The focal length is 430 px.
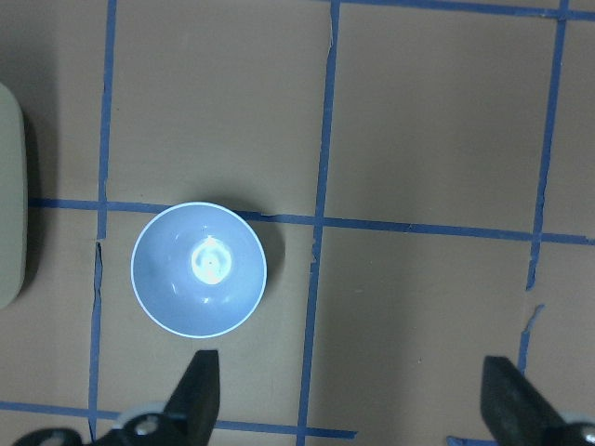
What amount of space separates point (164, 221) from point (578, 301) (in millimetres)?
455

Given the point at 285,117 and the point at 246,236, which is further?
the point at 285,117

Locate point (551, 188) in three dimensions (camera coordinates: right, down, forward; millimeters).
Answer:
(274, -40, 469)

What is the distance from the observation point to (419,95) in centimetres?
46.6

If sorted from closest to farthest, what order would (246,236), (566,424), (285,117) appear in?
(566,424) → (246,236) → (285,117)

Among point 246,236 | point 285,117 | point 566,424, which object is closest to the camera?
point 566,424

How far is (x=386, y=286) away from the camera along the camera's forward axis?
48.1 centimetres

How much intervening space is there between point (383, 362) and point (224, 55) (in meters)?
0.38

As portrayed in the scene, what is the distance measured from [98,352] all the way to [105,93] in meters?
0.29

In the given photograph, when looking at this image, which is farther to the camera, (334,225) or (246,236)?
(334,225)

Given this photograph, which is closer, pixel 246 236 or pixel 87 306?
pixel 246 236

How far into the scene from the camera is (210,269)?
1.555 feet

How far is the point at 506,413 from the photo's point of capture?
0.13 meters

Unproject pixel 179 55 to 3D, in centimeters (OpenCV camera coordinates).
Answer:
(-13.0, -18.5, 46.9)

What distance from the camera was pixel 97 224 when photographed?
0.48m

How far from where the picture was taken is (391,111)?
46.8 centimetres

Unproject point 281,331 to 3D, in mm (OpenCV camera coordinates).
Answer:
(-21, 121, 488)

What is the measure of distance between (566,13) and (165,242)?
0.49 metres

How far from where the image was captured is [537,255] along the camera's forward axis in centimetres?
47.4

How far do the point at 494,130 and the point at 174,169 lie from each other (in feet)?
1.16

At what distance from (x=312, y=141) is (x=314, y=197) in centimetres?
6.1

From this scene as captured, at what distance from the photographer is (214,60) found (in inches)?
18.45

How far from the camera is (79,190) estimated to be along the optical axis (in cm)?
48.1
